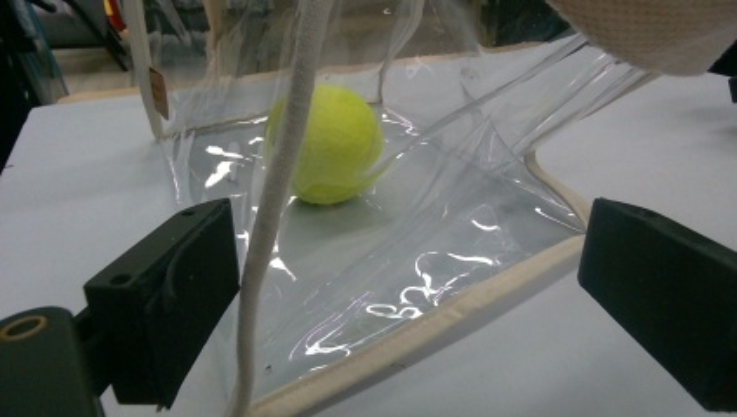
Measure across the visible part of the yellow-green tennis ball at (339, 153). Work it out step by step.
Actual span ≈ 6.4 cm
Edge pixels: (327, 203), (354, 93)
Span in the image = √((354 - 327)² + (203 - 93)²) = 113 px
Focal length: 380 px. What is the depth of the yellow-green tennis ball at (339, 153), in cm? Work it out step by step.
Distance from the camera = focal length · actual span / span in the image = 380 · 6.4 / 113 = 21.5 cm
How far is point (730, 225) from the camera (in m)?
0.240
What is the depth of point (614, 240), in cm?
8.6
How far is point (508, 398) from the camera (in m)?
0.137
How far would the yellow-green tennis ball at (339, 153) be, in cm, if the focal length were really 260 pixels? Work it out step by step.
Distance from the camera = focal length · actual span / span in the image = 260 · 6.4 / 113 = 14.7 cm
